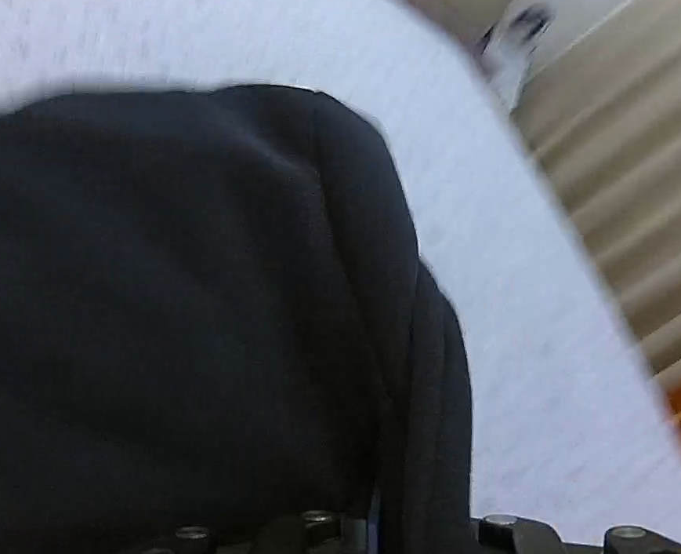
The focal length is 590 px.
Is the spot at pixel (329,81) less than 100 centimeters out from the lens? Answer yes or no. yes
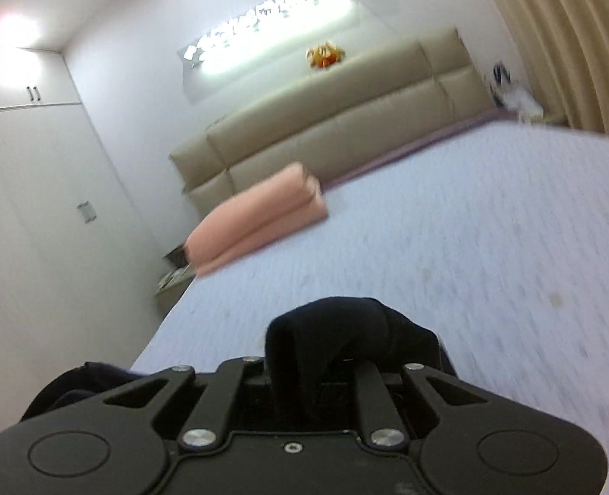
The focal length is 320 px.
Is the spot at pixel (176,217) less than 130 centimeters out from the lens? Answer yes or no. no
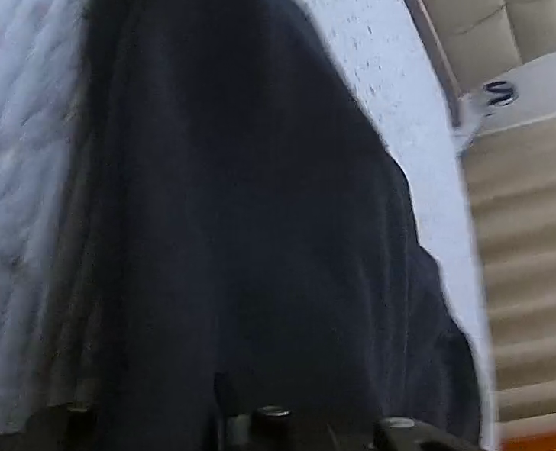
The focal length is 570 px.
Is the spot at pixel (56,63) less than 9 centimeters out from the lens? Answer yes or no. no
